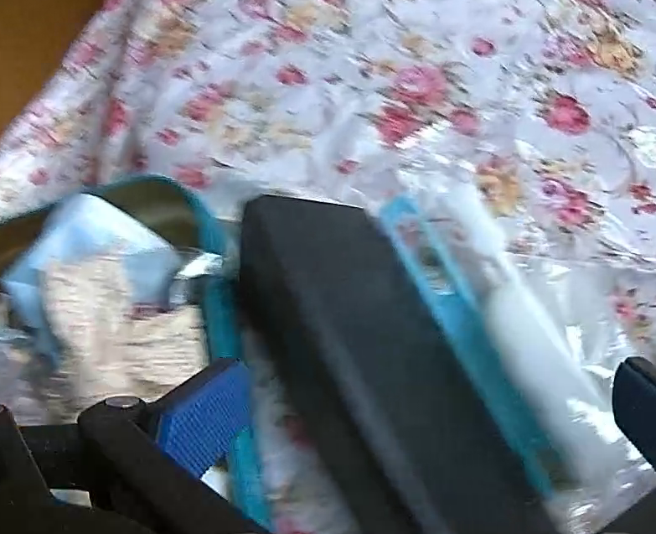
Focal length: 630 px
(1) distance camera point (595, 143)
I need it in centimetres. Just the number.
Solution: 27.7
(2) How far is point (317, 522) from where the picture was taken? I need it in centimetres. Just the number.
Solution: 23.0
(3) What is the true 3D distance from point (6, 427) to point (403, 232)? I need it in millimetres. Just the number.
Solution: 192
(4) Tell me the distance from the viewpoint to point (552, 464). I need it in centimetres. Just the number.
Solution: 21.4
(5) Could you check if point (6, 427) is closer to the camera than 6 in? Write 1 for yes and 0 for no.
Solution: 1
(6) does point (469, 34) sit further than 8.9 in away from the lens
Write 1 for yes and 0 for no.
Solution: 1
